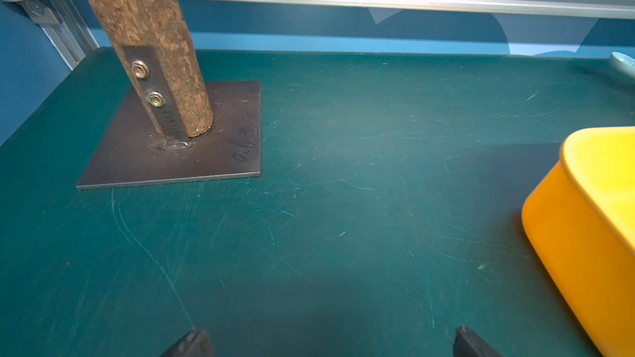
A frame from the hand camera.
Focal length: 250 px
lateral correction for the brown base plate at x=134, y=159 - 16.9 centimetres left
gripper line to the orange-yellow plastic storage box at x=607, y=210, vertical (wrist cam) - 1.9 centimetres up
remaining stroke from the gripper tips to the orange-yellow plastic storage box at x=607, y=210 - 4.8 centimetres
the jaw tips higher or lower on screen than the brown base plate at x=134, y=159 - lower
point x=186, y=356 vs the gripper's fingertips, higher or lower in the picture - lower
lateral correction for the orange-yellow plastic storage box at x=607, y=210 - 14.4 centimetres right
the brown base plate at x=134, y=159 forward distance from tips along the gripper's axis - 13.5 centimetres
